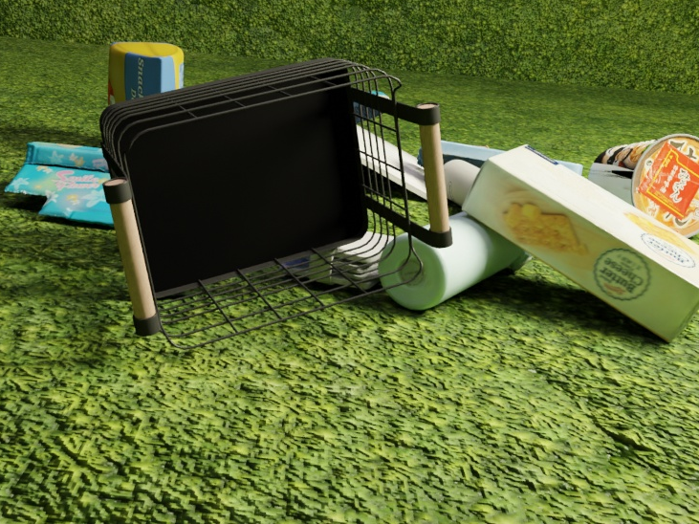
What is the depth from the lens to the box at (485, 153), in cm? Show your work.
Edge pixels: (419, 153), (582, 164)
Actual size across the view ≈ 21.8 cm
Apparent size = √((582 − 419)² + (164 − 153)²) = 163 px
Focal length ≈ 880 px
Depth = focal length × actual size / apparent size = 880 × 21.8 / 163 = 117.7 cm
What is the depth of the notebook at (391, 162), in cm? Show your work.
Edge pixels: (358, 125), (426, 199)
Actual size across the view ≈ 13.9 cm
Apparent size = √((426 − 358)² + (199 − 125)²) = 100 px
Depth = focal length × actual size / apparent size = 880 × 13.9 / 100 = 122.3 cm
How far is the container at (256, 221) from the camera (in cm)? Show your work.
Edge pixels: (115, 232), (440, 157)
Actual size across the view ≈ 24.9 cm
Apparent size = √((440 − 115)² + (232 − 157)²) = 334 px
Depth = focal length × actual size / apparent size = 880 × 24.9 / 334 = 65.6 cm
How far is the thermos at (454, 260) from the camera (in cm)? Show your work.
Edge pixels: (386, 292), (505, 238)
Actual size across the view ≈ 11.9 cm
Apparent size = √((505 − 386)² + (292 − 238)²) = 131 px
Depth = focal length × actual size / apparent size = 880 × 11.9 / 131 = 79.9 cm
